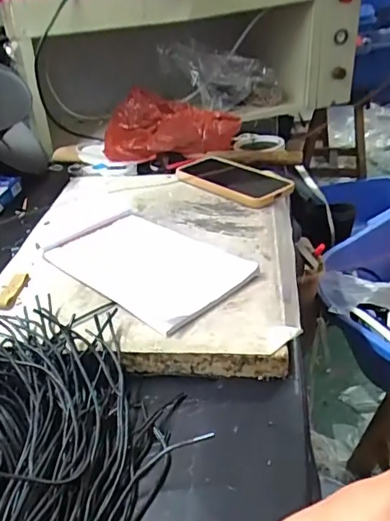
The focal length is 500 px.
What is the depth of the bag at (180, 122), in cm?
92.8
